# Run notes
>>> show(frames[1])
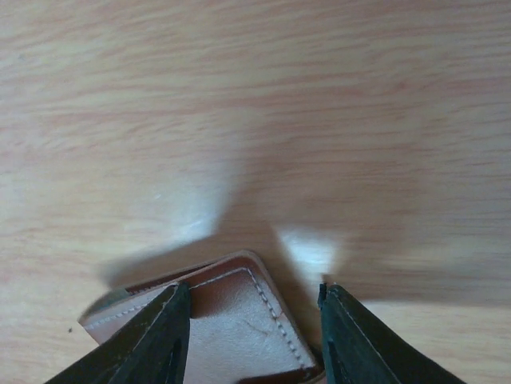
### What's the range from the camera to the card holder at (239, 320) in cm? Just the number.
9.8

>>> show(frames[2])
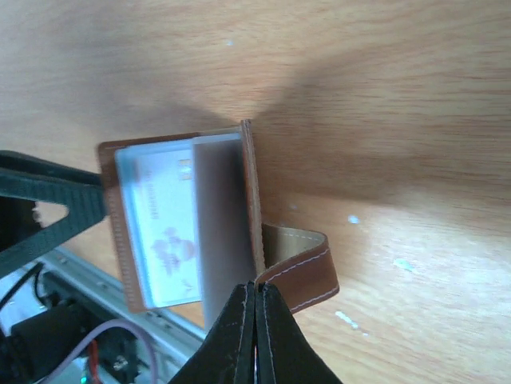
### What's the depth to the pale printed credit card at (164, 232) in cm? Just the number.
16.2

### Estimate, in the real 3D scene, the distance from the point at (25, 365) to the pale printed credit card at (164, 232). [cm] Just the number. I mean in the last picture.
25.9

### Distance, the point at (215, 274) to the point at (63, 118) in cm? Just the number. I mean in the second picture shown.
27.4

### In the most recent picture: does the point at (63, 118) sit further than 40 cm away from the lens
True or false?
False

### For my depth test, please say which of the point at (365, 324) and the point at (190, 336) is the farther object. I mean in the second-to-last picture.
point at (190, 336)

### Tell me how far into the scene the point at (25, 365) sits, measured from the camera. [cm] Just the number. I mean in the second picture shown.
29.5

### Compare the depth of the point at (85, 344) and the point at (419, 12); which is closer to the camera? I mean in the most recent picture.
point at (419, 12)

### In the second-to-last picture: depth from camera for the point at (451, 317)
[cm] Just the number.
9.0

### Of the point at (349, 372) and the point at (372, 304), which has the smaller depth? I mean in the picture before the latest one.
point at (349, 372)

